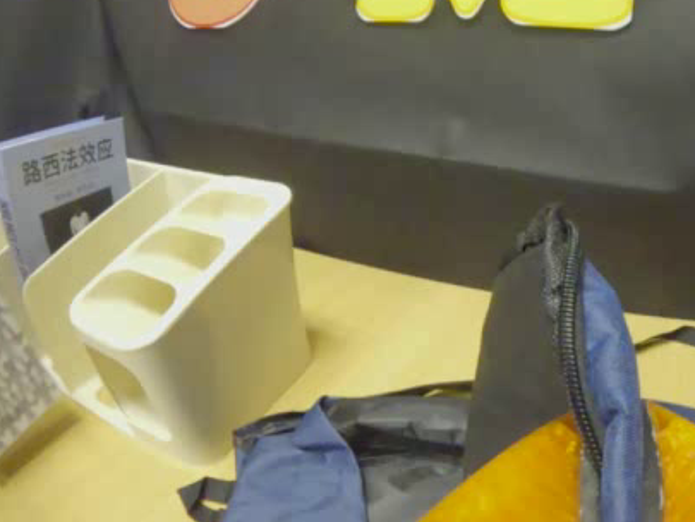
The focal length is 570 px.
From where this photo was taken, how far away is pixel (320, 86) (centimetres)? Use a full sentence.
Pixel (320, 86) lies at roughly 71.8 cm from the camera.

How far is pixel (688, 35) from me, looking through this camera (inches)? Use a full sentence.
The range from the camera to pixel (688, 35) is 16.2 in.

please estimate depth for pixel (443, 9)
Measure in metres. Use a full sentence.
The distance from the camera to pixel (443, 9) is 0.576 m.

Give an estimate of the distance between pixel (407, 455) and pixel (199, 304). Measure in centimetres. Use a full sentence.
Going straight from pixel (407, 455) to pixel (199, 304) covers 18.7 cm.

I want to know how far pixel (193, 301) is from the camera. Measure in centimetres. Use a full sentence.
The distance from the camera to pixel (193, 301) is 37.2 cm.

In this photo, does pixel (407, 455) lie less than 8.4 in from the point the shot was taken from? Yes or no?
No

